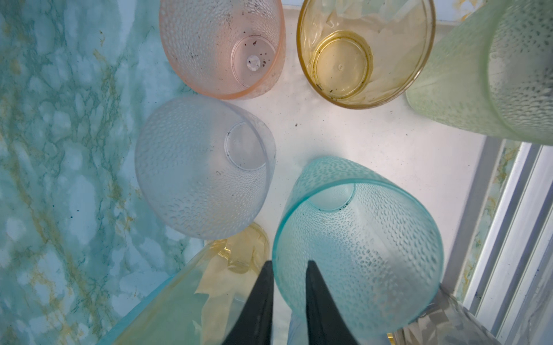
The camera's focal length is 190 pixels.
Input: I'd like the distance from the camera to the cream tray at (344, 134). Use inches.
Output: 7.5 in or so.
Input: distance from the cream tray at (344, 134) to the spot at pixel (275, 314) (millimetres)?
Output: Just about 217 mm.
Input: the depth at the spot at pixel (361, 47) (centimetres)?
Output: Close to 17.1 cm.
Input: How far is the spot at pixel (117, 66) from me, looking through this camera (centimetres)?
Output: I'd estimate 20.2 cm.
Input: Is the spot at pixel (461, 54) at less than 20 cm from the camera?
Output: Yes
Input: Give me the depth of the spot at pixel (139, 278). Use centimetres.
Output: Close to 24.8 cm.
